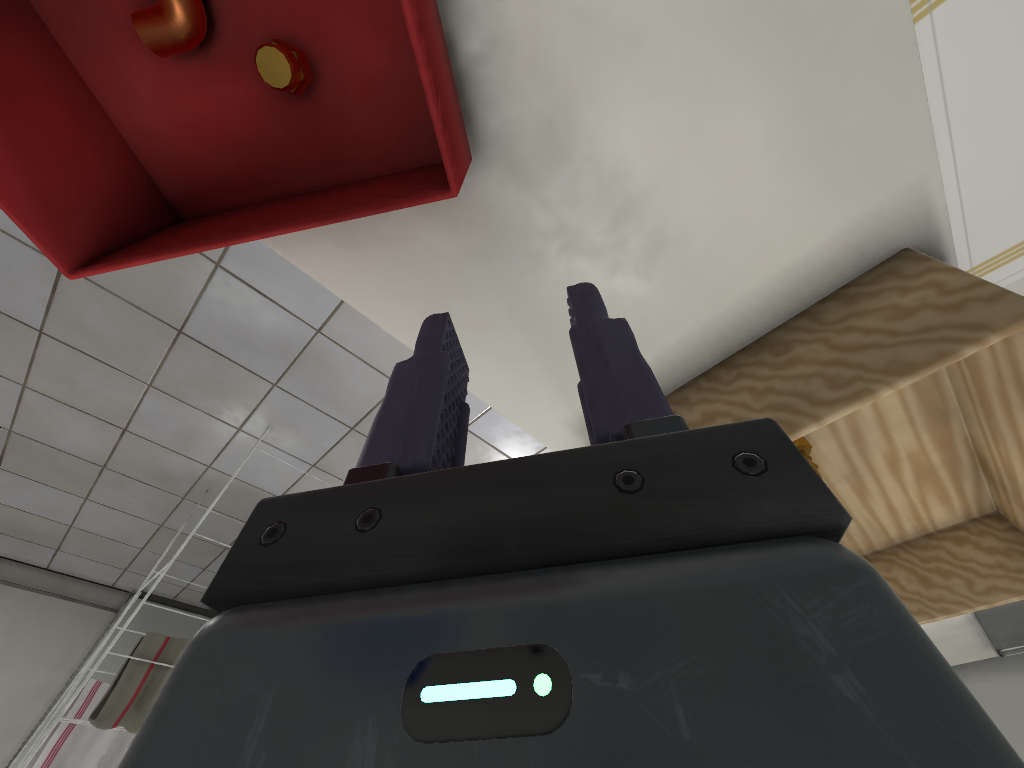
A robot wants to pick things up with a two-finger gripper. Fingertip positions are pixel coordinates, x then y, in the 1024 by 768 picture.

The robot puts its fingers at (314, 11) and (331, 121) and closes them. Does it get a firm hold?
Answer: No

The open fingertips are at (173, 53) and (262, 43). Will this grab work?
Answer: No

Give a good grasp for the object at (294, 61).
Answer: [[277, 10], [306, 121]]

